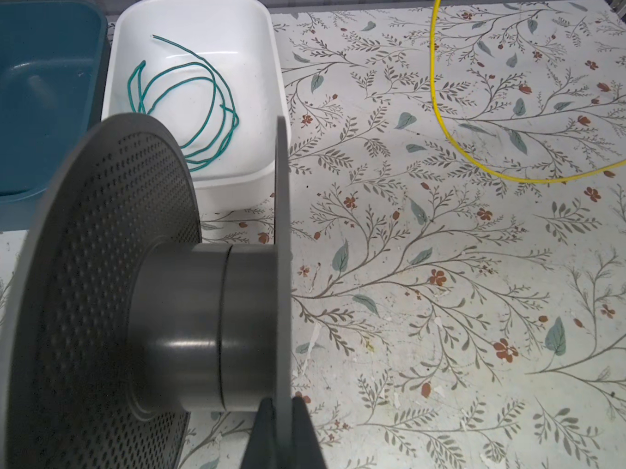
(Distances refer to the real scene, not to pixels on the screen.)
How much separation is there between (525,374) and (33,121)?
0.540m

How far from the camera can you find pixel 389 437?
0.798 feet

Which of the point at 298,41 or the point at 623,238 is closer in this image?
the point at 623,238

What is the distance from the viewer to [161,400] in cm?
12.0

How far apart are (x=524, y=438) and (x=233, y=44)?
0.470 meters

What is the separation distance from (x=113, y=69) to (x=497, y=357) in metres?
0.423

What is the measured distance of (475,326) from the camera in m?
0.290

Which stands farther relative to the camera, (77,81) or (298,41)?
(298,41)

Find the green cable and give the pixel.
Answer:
(224,93)

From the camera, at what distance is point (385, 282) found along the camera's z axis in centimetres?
29.6

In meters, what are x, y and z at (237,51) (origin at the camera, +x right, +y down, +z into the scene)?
(-0.097, -0.217, 0.388)

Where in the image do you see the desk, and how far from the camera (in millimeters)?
(460, 344), 282 millimeters

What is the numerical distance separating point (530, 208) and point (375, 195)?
0.161 meters

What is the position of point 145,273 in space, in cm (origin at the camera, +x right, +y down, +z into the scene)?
(-7.1, 1.5, 12.4)

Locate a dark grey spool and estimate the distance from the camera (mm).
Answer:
(173, 325), 116 mm

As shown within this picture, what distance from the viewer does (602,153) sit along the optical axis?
1.307 ft

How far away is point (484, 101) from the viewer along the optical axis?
1.361 feet

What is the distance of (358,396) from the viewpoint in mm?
252

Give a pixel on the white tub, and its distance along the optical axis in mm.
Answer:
(263, 23), 342 mm

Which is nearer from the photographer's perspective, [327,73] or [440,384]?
[440,384]

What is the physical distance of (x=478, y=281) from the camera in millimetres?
309
